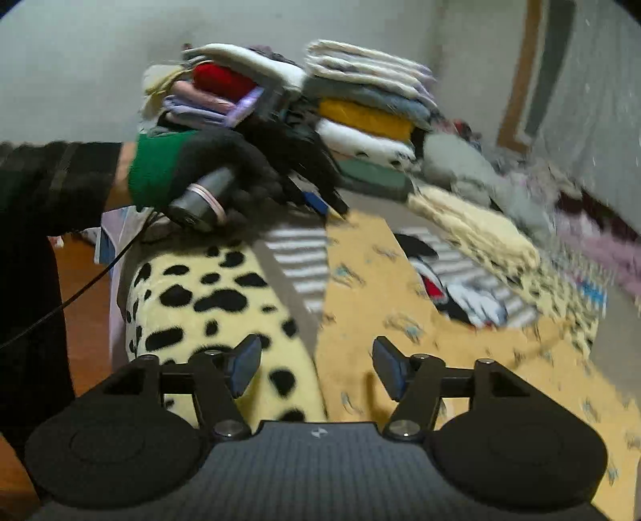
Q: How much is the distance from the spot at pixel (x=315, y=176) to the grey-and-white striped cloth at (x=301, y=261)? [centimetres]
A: 10.4 cm
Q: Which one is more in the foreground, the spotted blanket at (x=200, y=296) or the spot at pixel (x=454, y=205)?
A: The spotted blanket at (x=200, y=296)
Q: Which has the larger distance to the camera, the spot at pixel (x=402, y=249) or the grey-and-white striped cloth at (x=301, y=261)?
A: The spot at pixel (x=402, y=249)
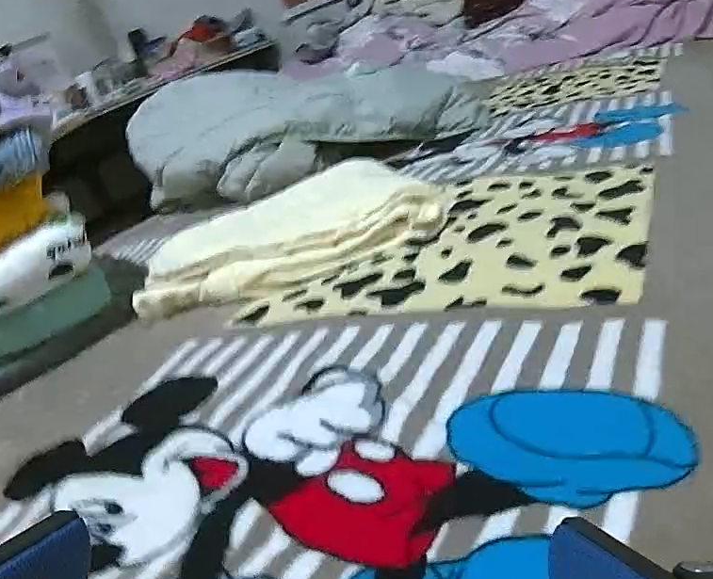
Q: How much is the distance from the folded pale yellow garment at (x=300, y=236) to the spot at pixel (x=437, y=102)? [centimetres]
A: 43.7 cm
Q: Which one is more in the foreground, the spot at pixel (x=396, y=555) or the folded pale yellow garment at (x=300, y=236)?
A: The spot at pixel (x=396, y=555)
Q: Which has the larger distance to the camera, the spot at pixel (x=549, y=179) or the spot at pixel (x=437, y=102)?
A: The spot at pixel (x=437, y=102)
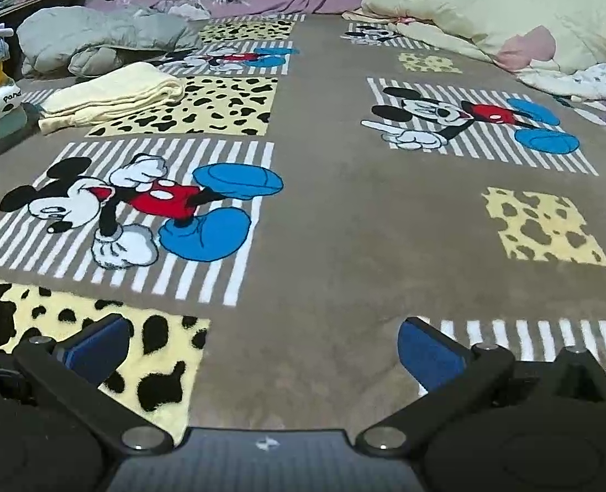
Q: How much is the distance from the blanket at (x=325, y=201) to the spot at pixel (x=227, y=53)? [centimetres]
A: 66.3 cm
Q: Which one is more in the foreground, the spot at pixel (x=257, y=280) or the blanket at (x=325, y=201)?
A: The spot at pixel (x=257, y=280)
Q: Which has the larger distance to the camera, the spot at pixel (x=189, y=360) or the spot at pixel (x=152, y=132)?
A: The spot at pixel (x=152, y=132)
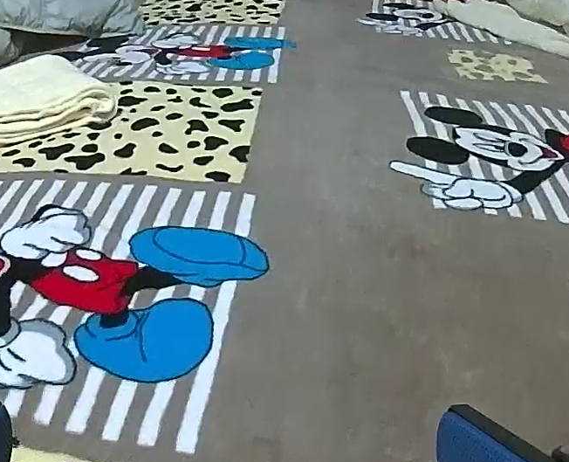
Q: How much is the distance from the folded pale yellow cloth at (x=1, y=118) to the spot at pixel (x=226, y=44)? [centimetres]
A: 42.0 cm
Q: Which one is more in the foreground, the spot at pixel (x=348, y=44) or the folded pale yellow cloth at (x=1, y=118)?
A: The folded pale yellow cloth at (x=1, y=118)
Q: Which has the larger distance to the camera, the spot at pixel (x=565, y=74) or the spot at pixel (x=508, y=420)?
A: The spot at pixel (x=565, y=74)
